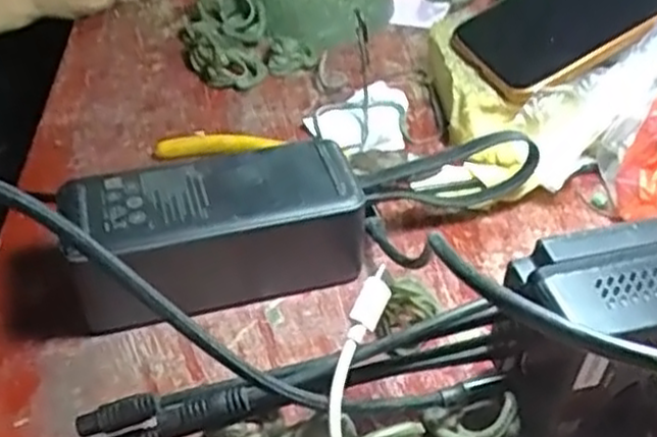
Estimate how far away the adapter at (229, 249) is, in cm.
37.1
